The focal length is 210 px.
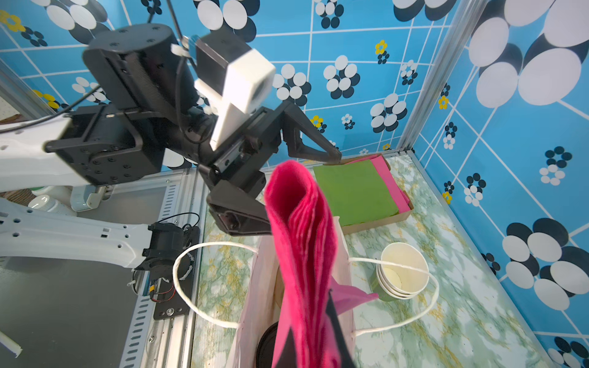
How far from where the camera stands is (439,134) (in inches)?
26.03

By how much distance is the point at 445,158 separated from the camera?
2.130 ft

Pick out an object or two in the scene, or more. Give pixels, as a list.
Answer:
- thin black cable (177, 93)

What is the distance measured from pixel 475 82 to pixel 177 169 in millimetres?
890

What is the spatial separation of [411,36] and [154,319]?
0.872 metres

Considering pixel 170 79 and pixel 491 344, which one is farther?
pixel 491 344

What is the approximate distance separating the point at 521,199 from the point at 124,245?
809mm

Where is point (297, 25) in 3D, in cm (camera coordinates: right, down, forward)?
(-2.0, -33.0, 47.1)

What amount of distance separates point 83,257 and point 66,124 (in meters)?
0.247

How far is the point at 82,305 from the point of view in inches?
17.78

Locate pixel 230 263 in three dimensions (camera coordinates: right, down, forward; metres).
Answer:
(-0.189, 0.195, 0.515)

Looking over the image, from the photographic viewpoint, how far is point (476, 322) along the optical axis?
1.506 feet

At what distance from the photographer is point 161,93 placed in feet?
0.615

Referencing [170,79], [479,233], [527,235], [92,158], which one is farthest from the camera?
[479,233]

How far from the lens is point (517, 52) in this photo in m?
0.426

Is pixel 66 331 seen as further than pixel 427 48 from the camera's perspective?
No

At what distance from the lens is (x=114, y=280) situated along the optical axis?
0.482 m

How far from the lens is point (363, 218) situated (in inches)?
21.66
